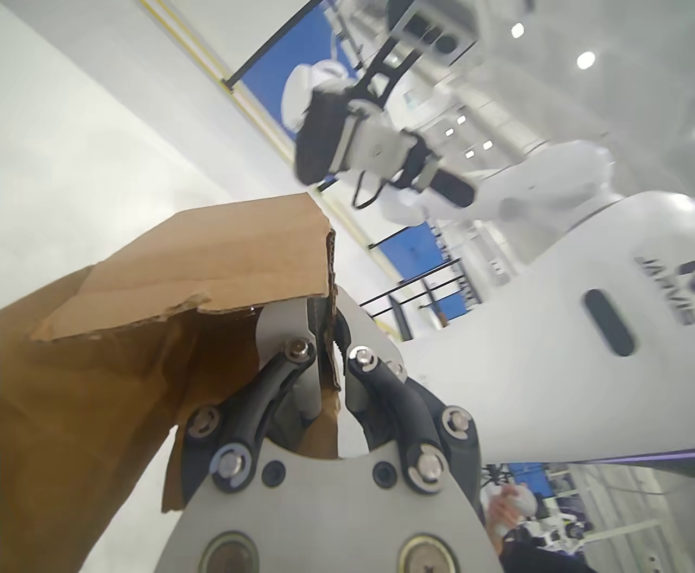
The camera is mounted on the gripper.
- At what distance from the camera does point (73,164) appear in centimeters?
- It's roughly 30.1 cm from the lens.
- Report the depth value at point (415,362). Use centimeters.
- 41.3 cm.
- Can you tell how much farther the camera is from point (269,142) than from point (56,263) in centimeters?
- Roughly 240.0 cm farther from the camera.
- How much distance separates the camera from point (489,121) in centimeters?
- 490.3 cm, roughly.
- What's the straight distance from point (73,164) over to point (489,121) in centimeters?
- About 656.1 cm, straight-line.
- Distance of point (511,358) from the lens in centimeters?
- Estimated at 31.1 cm.
- Estimate depth: point (583,125). Use centimeters.
- 358.1 cm or so.
